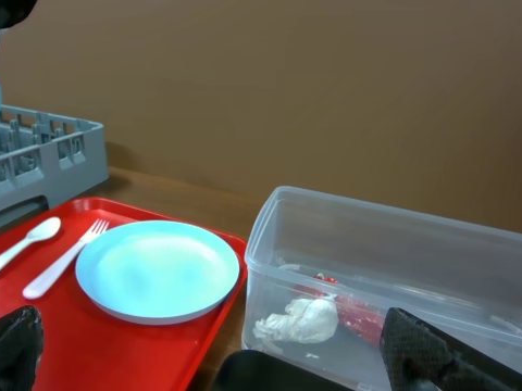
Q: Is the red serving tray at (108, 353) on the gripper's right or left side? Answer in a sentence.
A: With the gripper as reference, the red serving tray at (108, 353) sits to the left.
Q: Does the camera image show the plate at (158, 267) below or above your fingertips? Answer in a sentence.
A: In the camera image, the plate at (158, 267) is above the fingertips.
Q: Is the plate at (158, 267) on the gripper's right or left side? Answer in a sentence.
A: With the gripper as reference, the plate at (158, 267) sits to the left.
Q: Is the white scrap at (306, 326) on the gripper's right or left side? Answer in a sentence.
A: With the gripper as reference, the white scrap at (306, 326) sits to the right.
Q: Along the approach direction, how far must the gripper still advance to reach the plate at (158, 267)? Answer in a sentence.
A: Ignoring sideways offset, the plate at (158, 267) is ahead of the fingertips along the gripper's pointing direction by 27.5 cm.
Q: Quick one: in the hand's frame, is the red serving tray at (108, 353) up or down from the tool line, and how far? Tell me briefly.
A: Shift 18.4 cm down.
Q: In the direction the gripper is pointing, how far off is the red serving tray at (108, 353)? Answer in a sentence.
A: For the fingertips to be even with the red serving tray at (108, 353), the arm must advance 15.0 cm.
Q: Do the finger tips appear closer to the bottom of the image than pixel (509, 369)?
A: No.
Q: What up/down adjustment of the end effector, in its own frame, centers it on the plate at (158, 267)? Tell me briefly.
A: Move 18.4 cm down.
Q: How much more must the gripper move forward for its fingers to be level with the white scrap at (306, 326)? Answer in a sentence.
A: The approach depth from the fingertips to the white scrap at (306, 326) is about 14.0 cm.
